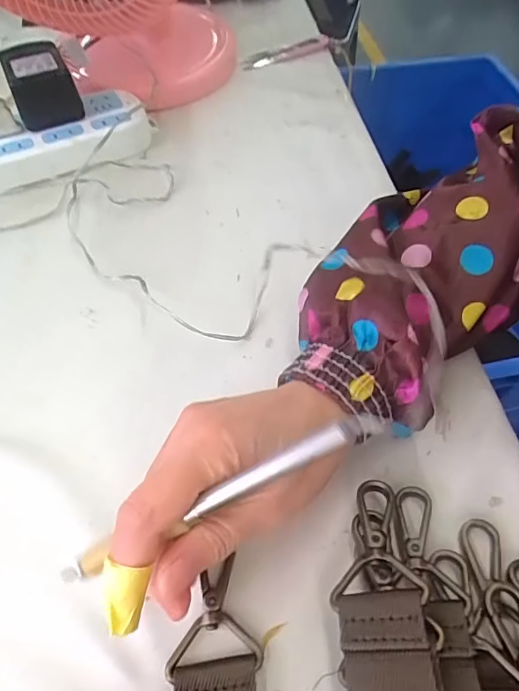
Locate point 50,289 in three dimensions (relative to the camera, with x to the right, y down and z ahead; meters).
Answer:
(-0.151, -0.041, 0.361)

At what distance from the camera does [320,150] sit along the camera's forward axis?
17.38 inches

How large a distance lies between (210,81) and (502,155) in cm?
35.2

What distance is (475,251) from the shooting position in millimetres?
266

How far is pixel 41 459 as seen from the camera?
11.23 inches

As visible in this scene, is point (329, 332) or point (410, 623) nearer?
point (410, 623)

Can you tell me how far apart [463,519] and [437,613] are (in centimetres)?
5.4

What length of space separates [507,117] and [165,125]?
0.316 metres

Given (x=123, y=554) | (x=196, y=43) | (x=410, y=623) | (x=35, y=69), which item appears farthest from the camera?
(x=196, y=43)

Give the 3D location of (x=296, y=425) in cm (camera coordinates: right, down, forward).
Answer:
(1.6, 3.5, 21.4)

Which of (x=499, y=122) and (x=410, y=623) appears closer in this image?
(x=410, y=623)

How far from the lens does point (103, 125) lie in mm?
428

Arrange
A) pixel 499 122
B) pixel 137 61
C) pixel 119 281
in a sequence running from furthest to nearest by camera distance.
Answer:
1. pixel 137 61
2. pixel 119 281
3. pixel 499 122

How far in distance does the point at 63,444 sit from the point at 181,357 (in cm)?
8.7

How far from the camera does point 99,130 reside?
426mm

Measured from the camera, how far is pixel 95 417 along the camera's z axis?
30.3 cm

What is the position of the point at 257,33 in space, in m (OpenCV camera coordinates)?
(-0.002, -0.393, 0.607)

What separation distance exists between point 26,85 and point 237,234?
0.680 feet

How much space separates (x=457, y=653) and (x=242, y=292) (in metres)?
0.240

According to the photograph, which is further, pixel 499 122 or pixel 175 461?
pixel 499 122

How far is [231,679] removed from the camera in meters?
0.217

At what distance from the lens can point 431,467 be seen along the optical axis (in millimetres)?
271

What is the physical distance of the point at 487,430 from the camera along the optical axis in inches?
10.97
